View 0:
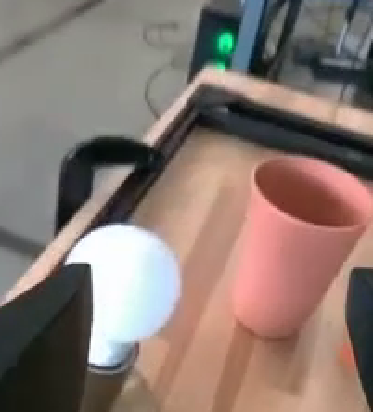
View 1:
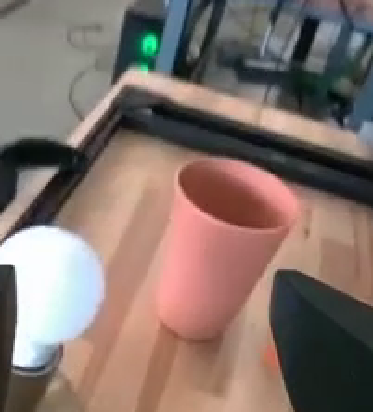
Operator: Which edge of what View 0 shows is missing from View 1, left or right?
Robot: left
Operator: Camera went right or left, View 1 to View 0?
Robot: left
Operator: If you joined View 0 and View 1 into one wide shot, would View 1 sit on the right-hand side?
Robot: yes
